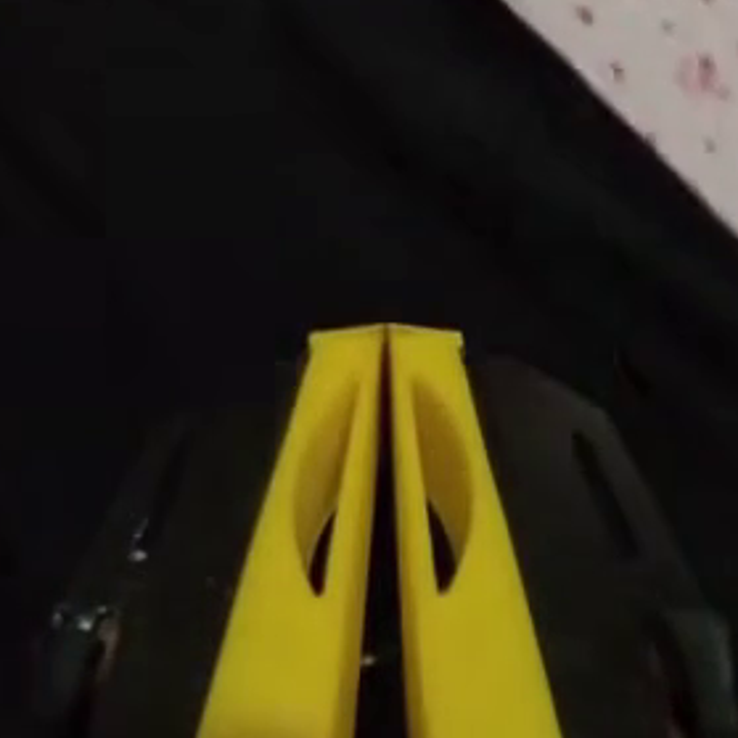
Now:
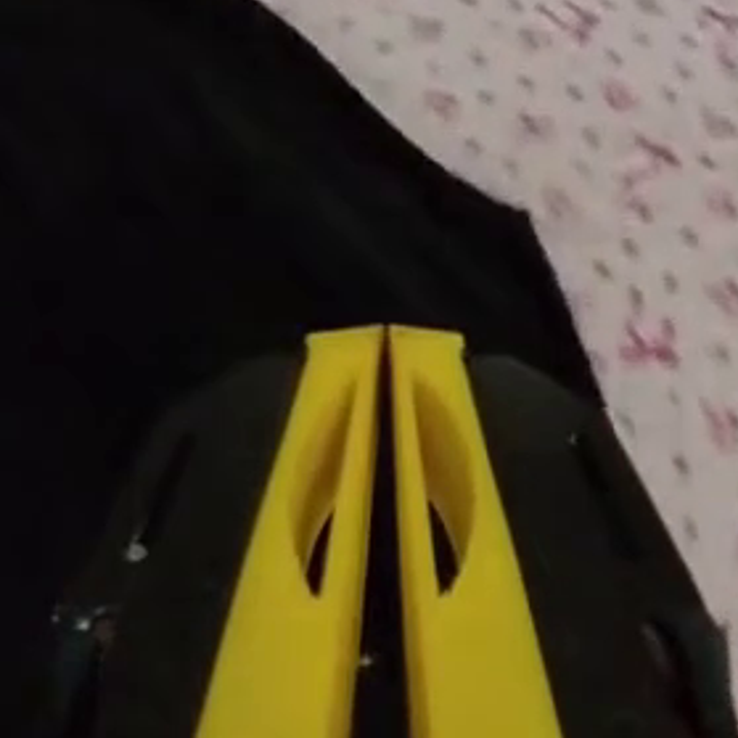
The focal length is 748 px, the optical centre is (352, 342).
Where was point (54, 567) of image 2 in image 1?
out of view
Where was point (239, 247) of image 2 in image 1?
out of view
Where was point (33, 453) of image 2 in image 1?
out of view
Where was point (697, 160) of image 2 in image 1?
out of view
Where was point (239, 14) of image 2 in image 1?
out of view
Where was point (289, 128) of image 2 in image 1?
out of view
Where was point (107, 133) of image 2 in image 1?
out of view
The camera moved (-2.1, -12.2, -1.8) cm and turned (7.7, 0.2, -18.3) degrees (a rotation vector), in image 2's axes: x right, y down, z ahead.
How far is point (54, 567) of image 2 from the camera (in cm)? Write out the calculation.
In image 1: out of view, so can't triangulate
Depth by eye ≈ 31.6 cm
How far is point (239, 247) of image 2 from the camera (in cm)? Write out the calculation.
In image 1: out of view, so can't triangulate
Depth by eye ≈ 37.3 cm
